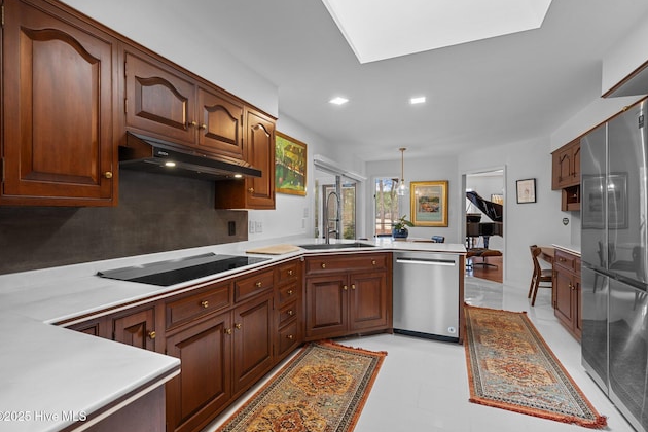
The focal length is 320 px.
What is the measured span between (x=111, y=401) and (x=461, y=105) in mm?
3762

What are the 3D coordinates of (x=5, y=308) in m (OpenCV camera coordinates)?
(-1.16, 0.34, 1.17)

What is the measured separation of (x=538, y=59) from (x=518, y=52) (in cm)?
23

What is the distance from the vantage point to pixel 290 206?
3.76 meters

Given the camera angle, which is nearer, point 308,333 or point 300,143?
point 308,333

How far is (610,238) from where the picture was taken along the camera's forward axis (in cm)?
193

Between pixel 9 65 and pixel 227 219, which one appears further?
pixel 227 219

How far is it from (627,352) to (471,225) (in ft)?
19.4

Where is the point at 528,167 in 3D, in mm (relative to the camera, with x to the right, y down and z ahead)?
(3162, -756, 5026)

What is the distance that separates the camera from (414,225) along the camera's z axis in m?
6.19

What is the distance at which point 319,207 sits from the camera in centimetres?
469

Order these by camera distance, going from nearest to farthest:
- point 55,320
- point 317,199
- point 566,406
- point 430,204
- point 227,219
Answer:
point 55,320, point 566,406, point 227,219, point 317,199, point 430,204

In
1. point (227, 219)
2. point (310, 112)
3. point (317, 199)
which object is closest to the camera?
point (227, 219)

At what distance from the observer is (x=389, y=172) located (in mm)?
6945

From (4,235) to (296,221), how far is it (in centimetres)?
275

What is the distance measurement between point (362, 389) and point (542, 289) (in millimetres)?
4190

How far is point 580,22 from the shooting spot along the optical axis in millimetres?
1969

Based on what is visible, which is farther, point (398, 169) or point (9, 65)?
point (398, 169)

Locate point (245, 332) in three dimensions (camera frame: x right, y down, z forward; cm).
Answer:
(-49, 73, 202)

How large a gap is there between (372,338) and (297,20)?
266 cm

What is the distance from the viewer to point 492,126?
169 inches

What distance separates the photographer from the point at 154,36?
1.76 metres

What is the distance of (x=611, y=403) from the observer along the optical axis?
1.99m
